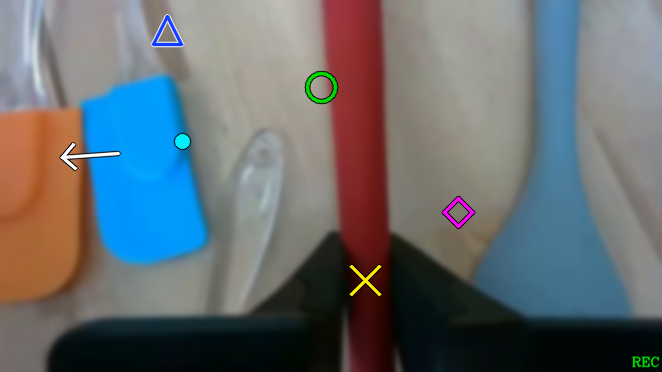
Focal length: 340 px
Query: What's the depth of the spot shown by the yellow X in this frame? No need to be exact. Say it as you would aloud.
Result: Nine centimetres.
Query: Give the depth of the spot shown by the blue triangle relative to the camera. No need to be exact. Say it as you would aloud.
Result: Eleven centimetres.
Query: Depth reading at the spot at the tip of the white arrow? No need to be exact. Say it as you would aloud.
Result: Ten centimetres.
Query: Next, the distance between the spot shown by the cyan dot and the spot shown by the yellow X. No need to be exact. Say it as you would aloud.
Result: Seven centimetres.
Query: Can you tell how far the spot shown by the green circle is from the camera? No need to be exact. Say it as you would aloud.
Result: Eleven centimetres.
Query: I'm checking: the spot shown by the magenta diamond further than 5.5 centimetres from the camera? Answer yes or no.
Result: Yes.
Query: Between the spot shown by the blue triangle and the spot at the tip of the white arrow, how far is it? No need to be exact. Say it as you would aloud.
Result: Five centimetres.
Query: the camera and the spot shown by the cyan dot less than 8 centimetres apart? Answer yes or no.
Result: No.
